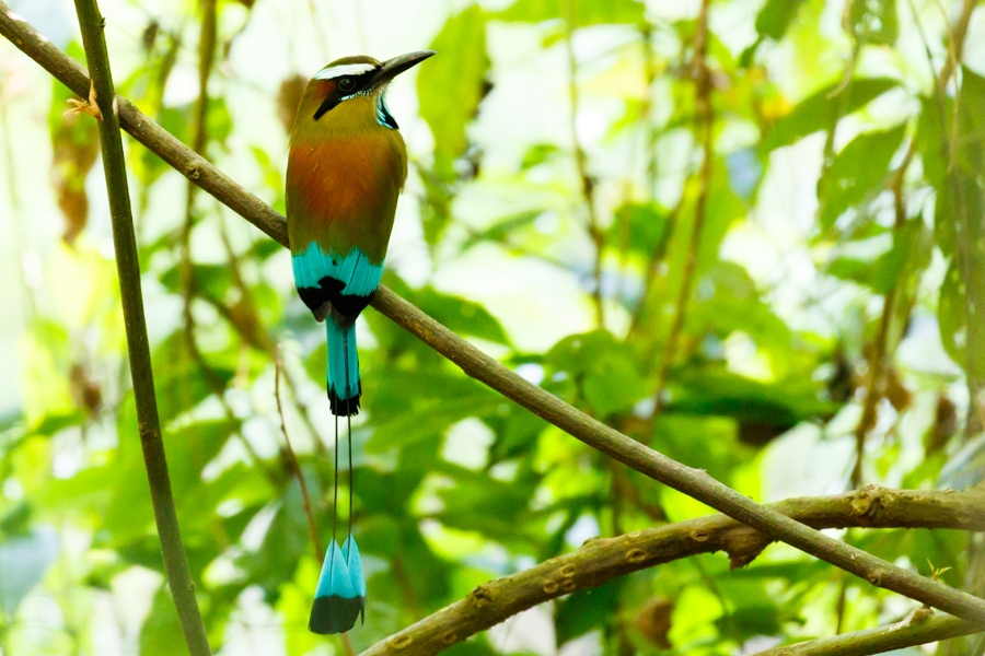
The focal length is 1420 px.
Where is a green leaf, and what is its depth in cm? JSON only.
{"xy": [454, 86], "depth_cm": 102.8}
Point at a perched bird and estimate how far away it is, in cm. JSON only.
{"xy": [344, 252], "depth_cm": 77.8}
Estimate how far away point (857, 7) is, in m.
0.784
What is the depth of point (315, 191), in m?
0.800
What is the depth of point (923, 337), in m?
1.127
